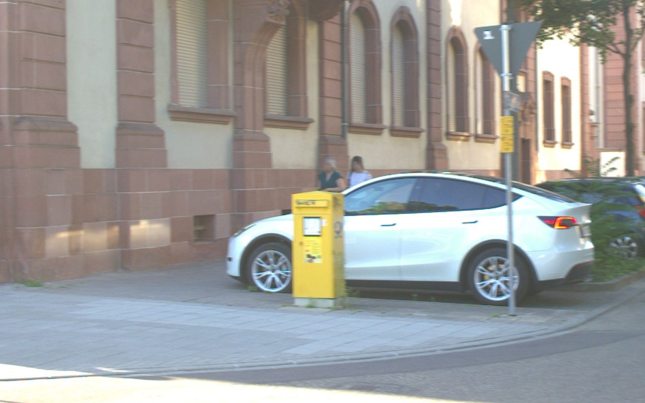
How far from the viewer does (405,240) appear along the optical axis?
16638 millimetres

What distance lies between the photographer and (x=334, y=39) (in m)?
26.8

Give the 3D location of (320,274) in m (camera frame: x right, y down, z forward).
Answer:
(-0.02, 0.82, 15.58)

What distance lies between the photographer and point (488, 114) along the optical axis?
37.4 metres

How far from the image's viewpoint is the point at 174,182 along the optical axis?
20.4m

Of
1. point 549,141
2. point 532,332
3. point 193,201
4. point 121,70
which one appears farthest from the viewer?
point 549,141

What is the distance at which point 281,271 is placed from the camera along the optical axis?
1728 centimetres

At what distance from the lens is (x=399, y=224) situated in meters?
16.6

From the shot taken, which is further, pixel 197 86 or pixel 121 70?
pixel 197 86

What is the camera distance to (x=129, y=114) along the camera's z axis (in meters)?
19.7

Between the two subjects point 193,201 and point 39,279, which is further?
point 193,201

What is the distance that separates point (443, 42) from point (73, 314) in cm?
2037

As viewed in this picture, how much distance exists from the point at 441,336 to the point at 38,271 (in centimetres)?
632

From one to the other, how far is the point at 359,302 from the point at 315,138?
10750mm

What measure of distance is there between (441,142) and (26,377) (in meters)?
23.3

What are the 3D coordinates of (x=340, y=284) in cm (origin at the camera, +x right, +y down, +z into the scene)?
(21, 94, 1550)

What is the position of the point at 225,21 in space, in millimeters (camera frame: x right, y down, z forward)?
(-1627, -3005, 22857)

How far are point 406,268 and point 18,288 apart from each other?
475 centimetres

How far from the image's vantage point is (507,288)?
53.1 feet

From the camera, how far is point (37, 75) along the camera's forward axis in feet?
56.9

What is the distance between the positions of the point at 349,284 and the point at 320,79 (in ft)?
37.1

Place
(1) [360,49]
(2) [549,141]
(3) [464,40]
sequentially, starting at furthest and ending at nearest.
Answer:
(2) [549,141], (3) [464,40], (1) [360,49]

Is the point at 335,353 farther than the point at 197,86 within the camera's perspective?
No
